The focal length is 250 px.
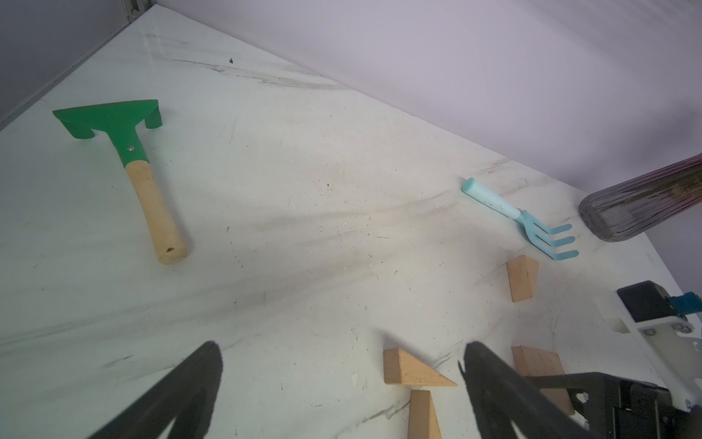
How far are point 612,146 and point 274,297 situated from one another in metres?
0.724

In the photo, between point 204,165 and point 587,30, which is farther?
point 587,30

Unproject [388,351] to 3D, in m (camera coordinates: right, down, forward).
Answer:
(0.041, 0.121, 0.236)

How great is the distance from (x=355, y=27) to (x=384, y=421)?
0.486 meters

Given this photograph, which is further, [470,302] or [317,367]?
[470,302]

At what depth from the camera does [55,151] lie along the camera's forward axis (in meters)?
0.225

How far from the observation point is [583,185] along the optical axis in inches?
23.55

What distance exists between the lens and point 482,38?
1.299 feet

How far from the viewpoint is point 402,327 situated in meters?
0.263

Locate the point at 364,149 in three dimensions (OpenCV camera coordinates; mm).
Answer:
(29, -95, 379)

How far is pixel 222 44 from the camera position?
0.379 metres

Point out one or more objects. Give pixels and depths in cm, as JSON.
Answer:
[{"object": "green-headed toy hammer", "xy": [126, 152], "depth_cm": 21.3}, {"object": "wedges", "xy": [412, 371], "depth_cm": 21.5}]

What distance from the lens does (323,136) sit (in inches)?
14.16

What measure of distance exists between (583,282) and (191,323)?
1.873 feet

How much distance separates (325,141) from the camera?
35.7 cm

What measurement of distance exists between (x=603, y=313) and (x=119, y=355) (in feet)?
2.033

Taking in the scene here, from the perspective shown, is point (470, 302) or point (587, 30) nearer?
point (470, 302)

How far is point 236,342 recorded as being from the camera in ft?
0.670
